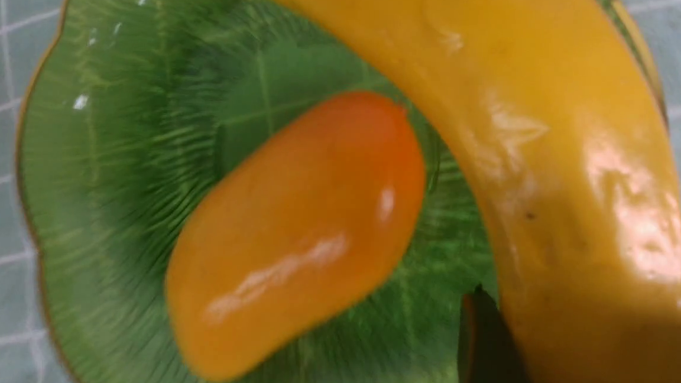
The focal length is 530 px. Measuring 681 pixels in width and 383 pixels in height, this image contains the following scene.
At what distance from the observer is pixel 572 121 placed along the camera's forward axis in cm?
8.1

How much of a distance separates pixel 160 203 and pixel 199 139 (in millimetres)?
36

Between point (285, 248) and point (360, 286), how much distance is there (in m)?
0.030

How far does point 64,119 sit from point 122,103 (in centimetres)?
2.7

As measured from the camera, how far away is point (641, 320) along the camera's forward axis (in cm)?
8.4

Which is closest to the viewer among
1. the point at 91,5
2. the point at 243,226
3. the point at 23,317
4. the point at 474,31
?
the point at 474,31

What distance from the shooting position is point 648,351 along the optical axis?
8.5 centimetres

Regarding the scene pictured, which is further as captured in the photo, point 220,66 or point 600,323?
point 220,66

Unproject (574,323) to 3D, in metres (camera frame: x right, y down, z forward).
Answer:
(0.038, 0.022, 0.086)

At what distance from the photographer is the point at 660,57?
0.687 feet

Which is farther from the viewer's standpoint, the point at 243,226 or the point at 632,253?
the point at 243,226

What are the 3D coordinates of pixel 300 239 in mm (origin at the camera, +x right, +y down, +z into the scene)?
(-13, 16, 177)

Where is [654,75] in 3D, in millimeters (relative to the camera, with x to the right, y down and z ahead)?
(123, -45, 209)

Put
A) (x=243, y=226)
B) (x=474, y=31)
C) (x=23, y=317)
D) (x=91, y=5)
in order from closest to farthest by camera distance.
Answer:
(x=474, y=31) < (x=243, y=226) < (x=91, y=5) < (x=23, y=317)

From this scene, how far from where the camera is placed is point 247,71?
0.823ft

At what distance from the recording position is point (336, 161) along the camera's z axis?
0.179 metres

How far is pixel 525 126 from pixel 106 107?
0.227 meters

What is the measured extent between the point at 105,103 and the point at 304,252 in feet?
0.468

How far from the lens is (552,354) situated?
89mm

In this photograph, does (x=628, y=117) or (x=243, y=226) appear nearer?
(x=628, y=117)

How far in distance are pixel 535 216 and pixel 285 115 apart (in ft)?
0.558

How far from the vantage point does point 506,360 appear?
8.6cm

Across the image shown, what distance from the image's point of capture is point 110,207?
0.847 ft
